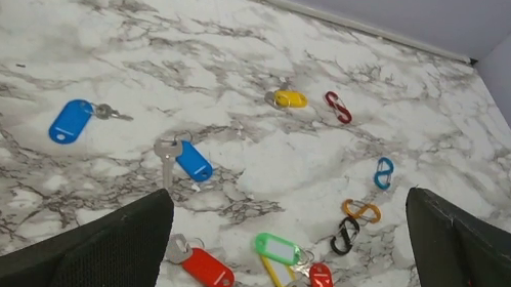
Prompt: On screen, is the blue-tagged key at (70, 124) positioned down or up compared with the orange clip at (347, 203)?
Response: up

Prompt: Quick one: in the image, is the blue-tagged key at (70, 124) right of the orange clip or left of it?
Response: left

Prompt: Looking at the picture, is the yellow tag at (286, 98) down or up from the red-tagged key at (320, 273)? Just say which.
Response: up

